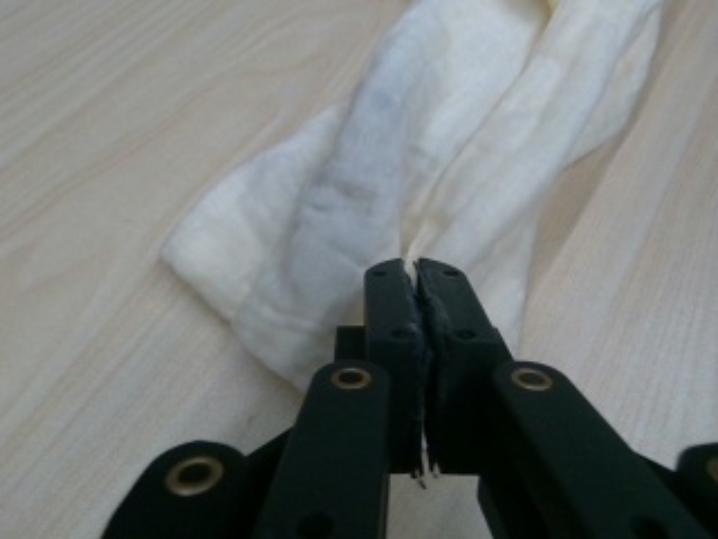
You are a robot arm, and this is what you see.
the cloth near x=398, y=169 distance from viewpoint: 110 mm
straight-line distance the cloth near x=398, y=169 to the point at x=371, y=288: 33 mm
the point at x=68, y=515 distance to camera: 116 mm
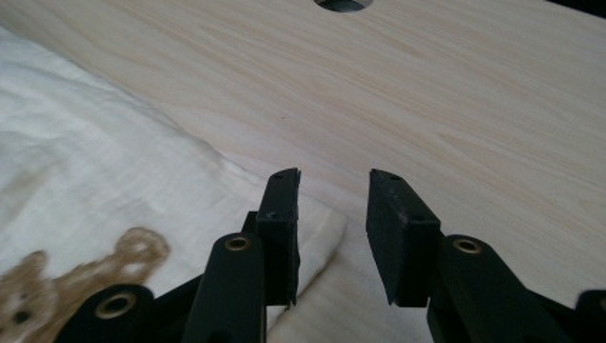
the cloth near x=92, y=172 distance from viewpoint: 164 mm
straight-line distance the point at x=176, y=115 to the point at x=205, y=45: 63 mm
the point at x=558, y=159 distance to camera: 167 mm
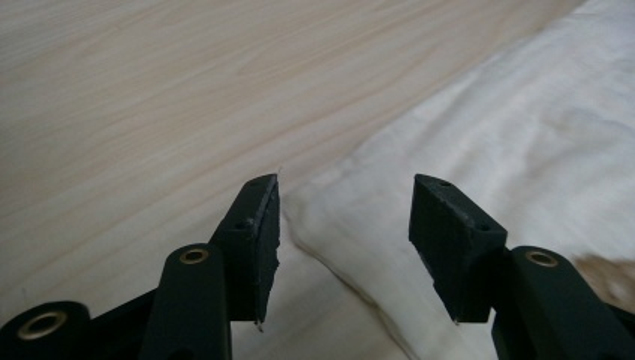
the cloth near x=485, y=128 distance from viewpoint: 161 mm
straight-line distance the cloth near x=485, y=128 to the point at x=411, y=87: 44 mm
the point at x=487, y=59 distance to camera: 186 mm
